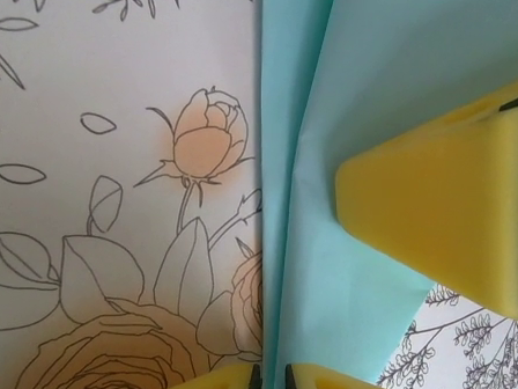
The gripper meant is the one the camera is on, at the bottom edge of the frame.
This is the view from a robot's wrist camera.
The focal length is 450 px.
State the distance between the gripper fingertips and the large orange rose @ column 116, row 360.

About 3.2 centimetres straight-line.

State the distance between the gripper fingertips and the turquoise paper @ column 439, row 20.

About 8.6 centimetres straight-line.

